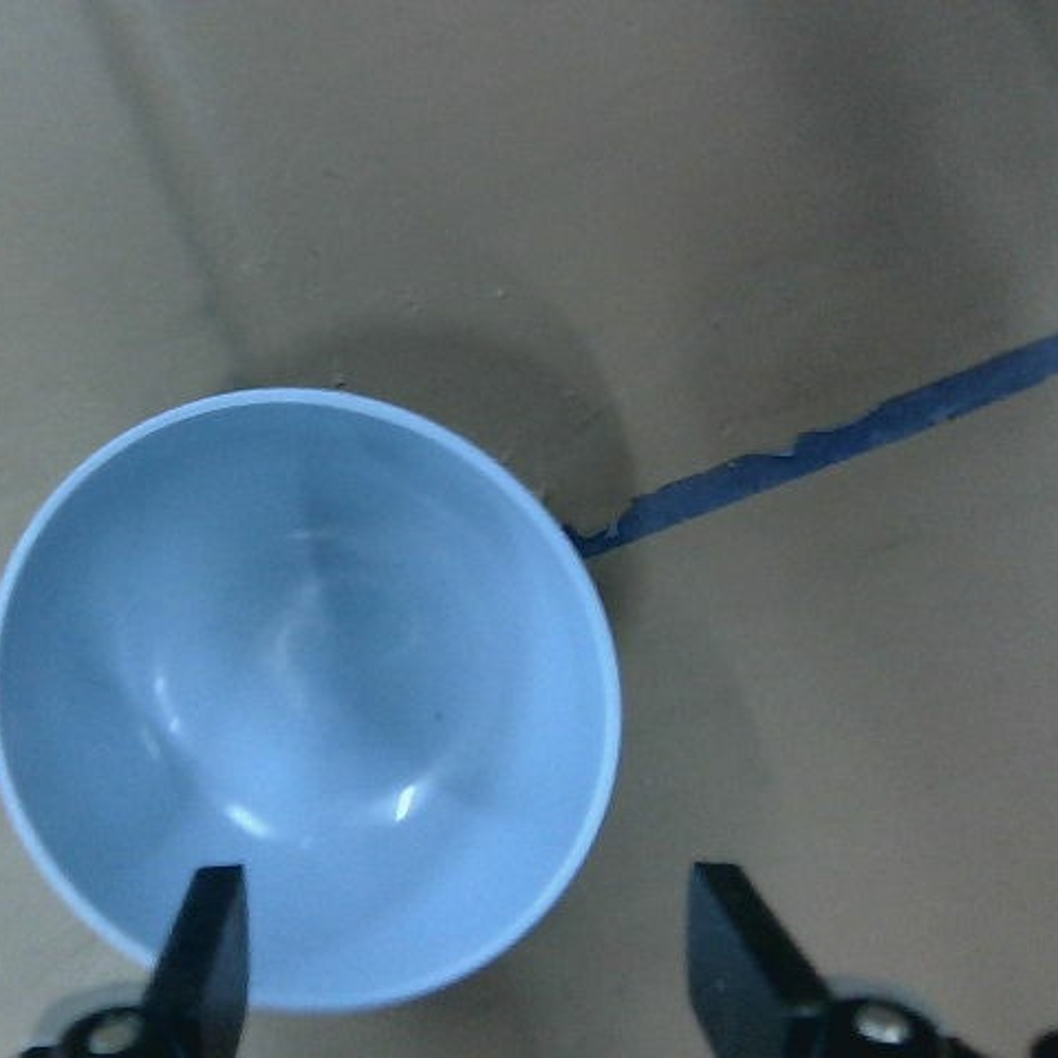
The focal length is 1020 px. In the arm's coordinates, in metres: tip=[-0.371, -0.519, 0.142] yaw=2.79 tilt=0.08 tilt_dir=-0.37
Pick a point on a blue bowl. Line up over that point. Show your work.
Blue bowl: at (300, 644)
Spot straight below the gripper: (478, 701)
Error right in the picture ≈ -0.049 m
Error up in the picture ≈ 0.014 m
Picture right, in the arm's axes = (cos(yaw), sin(yaw)) = (cos(2.79), sin(2.79)) = (-0.939, 0.344)
Picture up, in the arm's axes = (-sin(yaw), cos(yaw)) = (-0.344, -0.939)
Move = error right × picture right + error up × picture up = -0.049 × (-0.939, 0.344) + 0.014 × (-0.344, -0.939) = (0.041, -0.030) m
Goal = tip + move = (-0.371, -0.519) + (0.041, -0.030) = (-0.330, -0.549) m
Distance to move = √(0.041² + (-0.030)²) = 0.051 m
Lined up before moving (within 0.02 m)? 0.051 ≥ 0.02, so no
